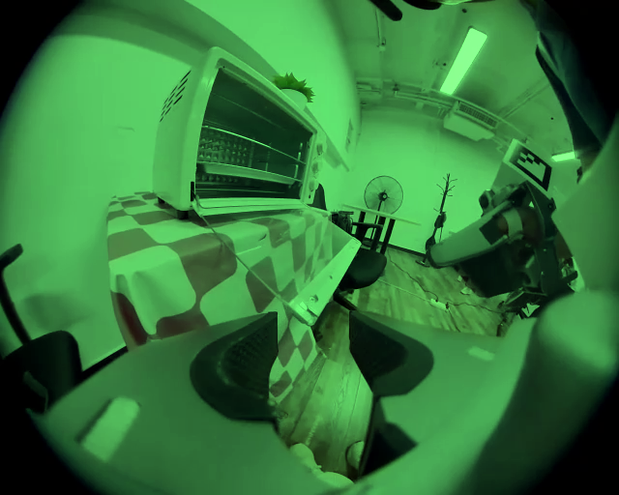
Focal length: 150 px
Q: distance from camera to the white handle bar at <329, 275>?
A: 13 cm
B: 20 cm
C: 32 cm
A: B
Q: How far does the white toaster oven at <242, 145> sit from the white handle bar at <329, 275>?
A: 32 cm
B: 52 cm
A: B
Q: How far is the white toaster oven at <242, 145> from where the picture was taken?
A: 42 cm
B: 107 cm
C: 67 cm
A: A
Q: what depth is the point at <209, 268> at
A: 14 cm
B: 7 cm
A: A
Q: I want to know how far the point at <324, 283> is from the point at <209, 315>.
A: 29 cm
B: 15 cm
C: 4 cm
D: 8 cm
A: B
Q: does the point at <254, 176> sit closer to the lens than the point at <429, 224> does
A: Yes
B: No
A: A
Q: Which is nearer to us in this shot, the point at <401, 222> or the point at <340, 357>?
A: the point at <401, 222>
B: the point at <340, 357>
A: B
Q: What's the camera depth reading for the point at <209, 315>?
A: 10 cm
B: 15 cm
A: B
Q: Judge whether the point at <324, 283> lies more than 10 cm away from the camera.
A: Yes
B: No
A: A
